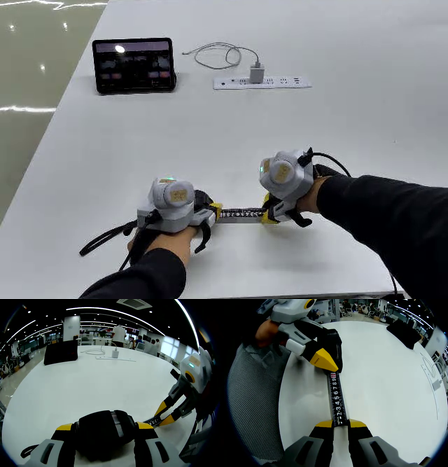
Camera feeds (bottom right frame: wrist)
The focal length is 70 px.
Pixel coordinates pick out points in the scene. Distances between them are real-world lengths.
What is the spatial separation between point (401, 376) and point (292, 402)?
297 mm

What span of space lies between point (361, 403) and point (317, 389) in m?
0.095

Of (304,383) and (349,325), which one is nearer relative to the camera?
(304,383)

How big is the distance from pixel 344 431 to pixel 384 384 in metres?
0.132

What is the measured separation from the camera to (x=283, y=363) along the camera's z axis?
0.204 meters

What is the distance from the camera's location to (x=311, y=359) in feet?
0.357

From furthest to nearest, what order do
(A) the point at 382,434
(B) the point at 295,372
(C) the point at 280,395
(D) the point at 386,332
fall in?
(D) the point at 386,332 > (B) the point at 295,372 > (C) the point at 280,395 > (A) the point at 382,434

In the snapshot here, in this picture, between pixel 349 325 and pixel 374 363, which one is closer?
pixel 374 363

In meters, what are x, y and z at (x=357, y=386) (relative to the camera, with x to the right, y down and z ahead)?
(0.039, 0.003, 0.152)

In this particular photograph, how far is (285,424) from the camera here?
4.71 inches

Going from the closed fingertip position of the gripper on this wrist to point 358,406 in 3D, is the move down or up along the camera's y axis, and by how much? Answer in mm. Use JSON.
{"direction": "up", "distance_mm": 21}

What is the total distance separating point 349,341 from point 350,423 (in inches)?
9.87

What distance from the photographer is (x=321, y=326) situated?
0.144 meters

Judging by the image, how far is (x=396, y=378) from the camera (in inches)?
6.12

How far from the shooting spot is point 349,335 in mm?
252

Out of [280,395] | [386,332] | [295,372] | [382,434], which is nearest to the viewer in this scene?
[382,434]

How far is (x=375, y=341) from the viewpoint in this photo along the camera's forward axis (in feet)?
0.762

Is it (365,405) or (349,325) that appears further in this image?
(349,325)

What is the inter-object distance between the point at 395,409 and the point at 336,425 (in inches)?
4.99

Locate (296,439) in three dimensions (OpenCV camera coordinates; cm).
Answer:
(-9.0, 11.4, 10.6)

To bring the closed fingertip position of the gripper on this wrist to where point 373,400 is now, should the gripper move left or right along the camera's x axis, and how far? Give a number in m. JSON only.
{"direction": "right", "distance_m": 0.065}

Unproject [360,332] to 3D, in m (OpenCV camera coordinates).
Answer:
(0.098, -0.244, 0.269)

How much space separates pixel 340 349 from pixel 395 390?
0.153m

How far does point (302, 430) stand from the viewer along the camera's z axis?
4.55 inches

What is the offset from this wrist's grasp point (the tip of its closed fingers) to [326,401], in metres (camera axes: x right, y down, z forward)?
(-0.029, -0.029, 0.016)

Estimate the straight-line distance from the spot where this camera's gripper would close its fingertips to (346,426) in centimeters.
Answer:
1.7

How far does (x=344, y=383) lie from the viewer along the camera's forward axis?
0.514ft
